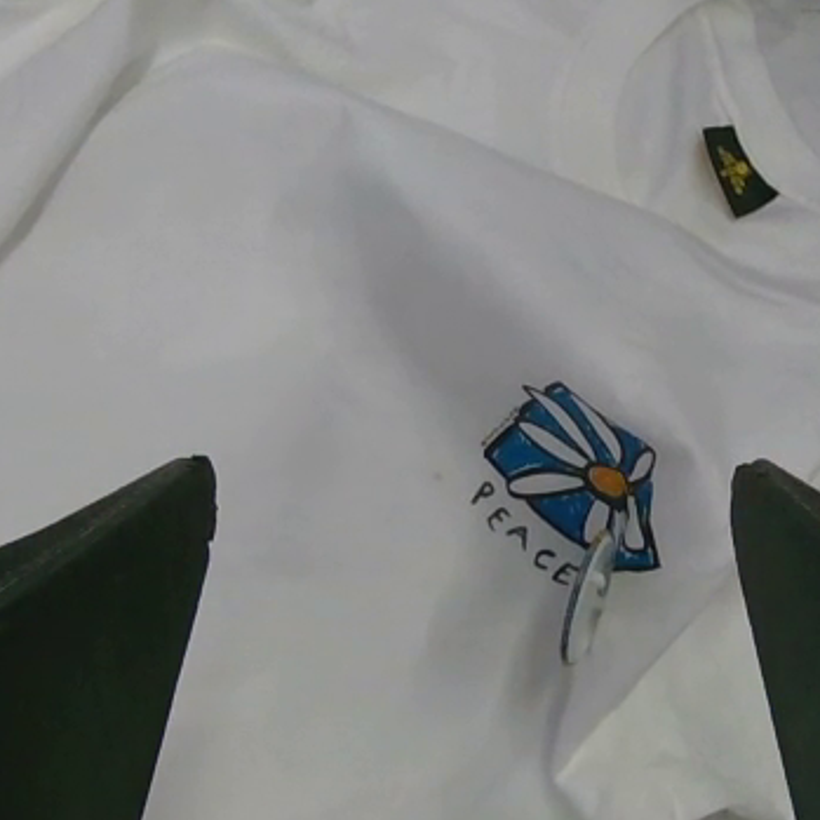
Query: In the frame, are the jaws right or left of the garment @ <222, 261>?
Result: right
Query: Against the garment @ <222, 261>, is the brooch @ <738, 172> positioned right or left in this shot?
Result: right
